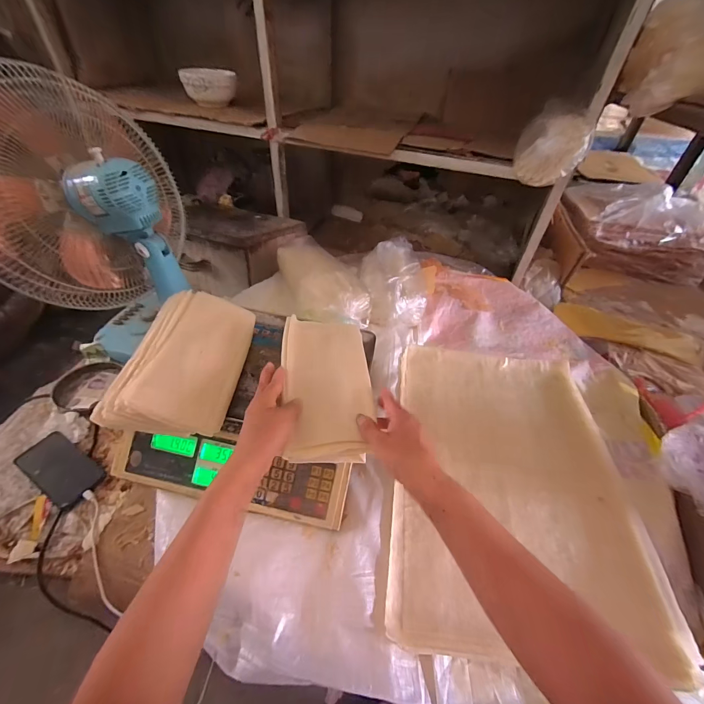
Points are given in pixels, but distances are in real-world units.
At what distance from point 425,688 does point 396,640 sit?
5.1 centimetres

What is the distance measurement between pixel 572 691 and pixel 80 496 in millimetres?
676

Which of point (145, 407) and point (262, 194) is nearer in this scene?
point (145, 407)

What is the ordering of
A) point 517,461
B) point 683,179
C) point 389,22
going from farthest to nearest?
1. point 683,179
2. point 389,22
3. point 517,461

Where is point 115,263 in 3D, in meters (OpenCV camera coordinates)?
(-0.519, -0.196, 0.727)

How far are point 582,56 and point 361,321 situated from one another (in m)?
0.891

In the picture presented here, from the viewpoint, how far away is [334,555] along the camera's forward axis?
1.432ft

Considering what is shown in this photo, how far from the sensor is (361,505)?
47.9 centimetres

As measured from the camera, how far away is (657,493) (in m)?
0.498

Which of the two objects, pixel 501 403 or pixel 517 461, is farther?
pixel 501 403

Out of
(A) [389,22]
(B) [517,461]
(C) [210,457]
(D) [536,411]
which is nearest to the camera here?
(C) [210,457]

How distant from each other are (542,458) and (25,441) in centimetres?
90.9

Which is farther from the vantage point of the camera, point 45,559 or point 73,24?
point 73,24

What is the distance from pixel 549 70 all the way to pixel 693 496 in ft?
3.388

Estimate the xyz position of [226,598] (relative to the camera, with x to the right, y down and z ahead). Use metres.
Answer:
(-0.152, 0.298, 0.399)

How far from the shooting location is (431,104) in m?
1.038

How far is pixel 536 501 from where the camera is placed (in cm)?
48.9

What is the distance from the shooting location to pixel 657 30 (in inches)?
25.85

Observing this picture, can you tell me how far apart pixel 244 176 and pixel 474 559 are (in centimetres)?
155.9

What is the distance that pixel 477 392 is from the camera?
0.645 meters

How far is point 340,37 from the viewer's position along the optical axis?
39.79 inches

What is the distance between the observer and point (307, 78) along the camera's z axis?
3.609 feet

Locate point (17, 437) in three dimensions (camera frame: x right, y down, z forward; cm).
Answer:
(-61.6, 15.7, 60.8)
